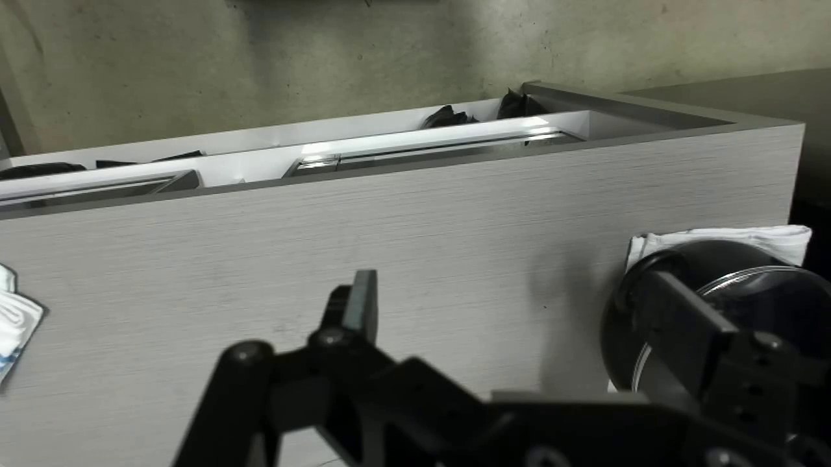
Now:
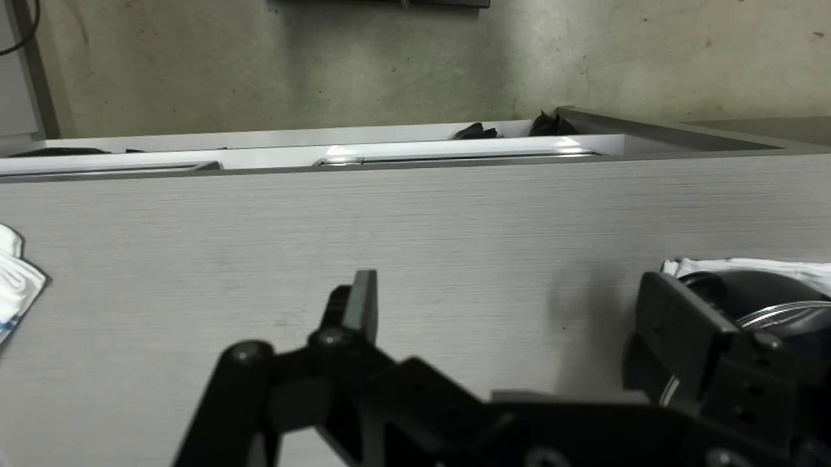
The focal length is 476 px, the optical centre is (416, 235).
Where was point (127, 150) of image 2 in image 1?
[98, 162]
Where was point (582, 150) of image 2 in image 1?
[550, 130]
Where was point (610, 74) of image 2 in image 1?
[572, 46]
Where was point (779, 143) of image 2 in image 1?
[730, 117]
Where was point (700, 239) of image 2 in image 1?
[662, 214]
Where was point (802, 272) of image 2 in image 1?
[754, 236]
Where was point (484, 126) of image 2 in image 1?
[454, 109]
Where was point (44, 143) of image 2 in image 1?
[9, 161]
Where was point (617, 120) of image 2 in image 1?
[581, 96]
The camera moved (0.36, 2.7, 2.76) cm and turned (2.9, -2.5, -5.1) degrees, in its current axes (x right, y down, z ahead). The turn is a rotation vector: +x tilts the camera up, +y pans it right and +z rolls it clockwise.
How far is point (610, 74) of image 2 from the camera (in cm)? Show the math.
Same point in image 1: (572, 46)
Lens distortion: small
Without the rotation = (572, 46) rotated by (-2.9, 2.5, 5.1) degrees = (607, 86)
Shift in y = 86 - 74 = 12 px
Pixels from centre = 86 - 235 = -149 px
Depth = (focal length · move down - pixels from centre · move ahead) / shift = (476 · 2.7 - (-149) · 2.76) / 12 = (1285.2 - (-411.24)) / 12 = 1696.44 / 12 = 141.4 cm
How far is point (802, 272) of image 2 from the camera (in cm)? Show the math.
Same point in image 1: (754, 236)
Lens distortion: small
Without the rotation = (754, 236) rotated by (-2.9, 2.5, 5.1) degrees = (785, 293)
Shift in y = 293 - 272 = 21 px
Pixels from centre = 293 - 235 = 58 px
Depth = (focal length · move down - pixels from centre · move ahead) / shift = (476 · 2.7 - 58 · 2.76) / 21 = (1285.2 - 160.08) / 21 = 1125.12 / 21 = 53.6 cm
